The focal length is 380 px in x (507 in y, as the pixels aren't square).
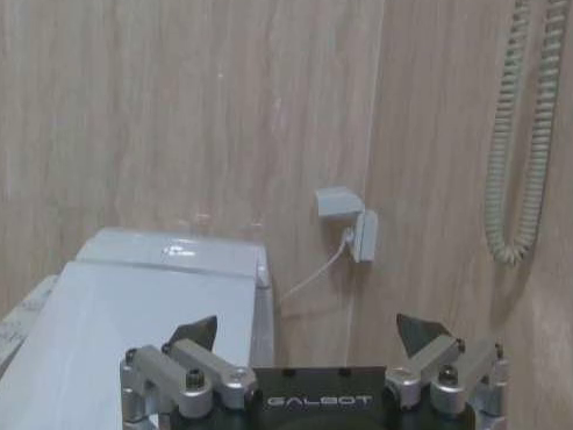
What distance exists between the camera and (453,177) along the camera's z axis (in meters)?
0.613

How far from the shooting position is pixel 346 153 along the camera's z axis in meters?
1.076

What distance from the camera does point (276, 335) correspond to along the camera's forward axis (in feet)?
3.657

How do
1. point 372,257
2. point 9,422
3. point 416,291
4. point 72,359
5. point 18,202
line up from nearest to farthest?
point 9,422
point 72,359
point 416,291
point 372,257
point 18,202

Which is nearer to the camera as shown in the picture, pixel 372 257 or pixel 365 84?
pixel 372 257

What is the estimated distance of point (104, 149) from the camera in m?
1.039

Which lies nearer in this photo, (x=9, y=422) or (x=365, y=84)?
(x=9, y=422)

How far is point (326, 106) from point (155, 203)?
521mm

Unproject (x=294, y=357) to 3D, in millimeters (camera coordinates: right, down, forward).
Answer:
(23, 314, 1116)

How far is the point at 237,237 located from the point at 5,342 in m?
0.562

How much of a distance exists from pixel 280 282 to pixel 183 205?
32.4 centimetres

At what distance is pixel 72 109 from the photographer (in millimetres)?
1024

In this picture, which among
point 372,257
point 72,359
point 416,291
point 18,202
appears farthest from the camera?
point 18,202

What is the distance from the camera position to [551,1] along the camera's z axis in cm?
41.8

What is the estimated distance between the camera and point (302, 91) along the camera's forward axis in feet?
3.438

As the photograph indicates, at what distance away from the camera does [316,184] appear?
3.555 ft

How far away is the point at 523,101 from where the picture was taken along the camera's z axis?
42.9 centimetres

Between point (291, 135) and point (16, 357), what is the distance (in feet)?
2.360

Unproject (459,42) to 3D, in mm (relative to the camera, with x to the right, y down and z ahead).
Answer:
(293, -220, 631)

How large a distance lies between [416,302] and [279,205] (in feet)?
1.588

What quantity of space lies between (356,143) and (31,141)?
0.890 m

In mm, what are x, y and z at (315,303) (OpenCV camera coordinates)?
(85, 195, 1109)
